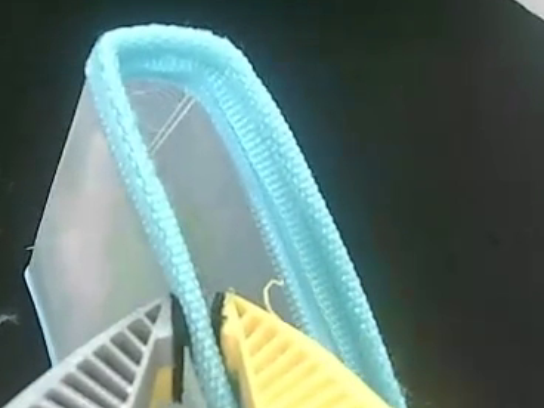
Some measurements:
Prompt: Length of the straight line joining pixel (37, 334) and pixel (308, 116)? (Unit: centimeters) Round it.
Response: About 20 cm.

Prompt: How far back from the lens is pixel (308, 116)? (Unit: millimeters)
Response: About 407 mm.

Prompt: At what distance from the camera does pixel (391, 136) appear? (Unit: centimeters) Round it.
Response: About 43 cm.

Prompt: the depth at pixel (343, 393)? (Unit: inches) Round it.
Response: About 4 in.

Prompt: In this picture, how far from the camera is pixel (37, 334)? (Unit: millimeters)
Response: About 300 mm.

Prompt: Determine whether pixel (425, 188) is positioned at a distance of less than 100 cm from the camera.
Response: Yes.

